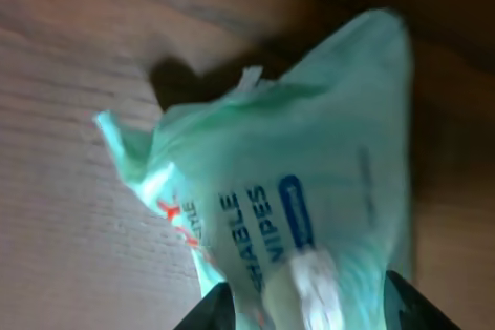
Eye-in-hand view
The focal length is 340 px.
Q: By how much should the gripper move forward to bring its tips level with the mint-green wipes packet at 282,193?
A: 8 mm
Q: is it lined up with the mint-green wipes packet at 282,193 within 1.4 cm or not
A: Nope
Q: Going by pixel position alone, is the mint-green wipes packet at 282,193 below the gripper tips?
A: Nope
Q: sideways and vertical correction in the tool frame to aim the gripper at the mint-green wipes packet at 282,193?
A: Left 4 mm, then up 31 mm
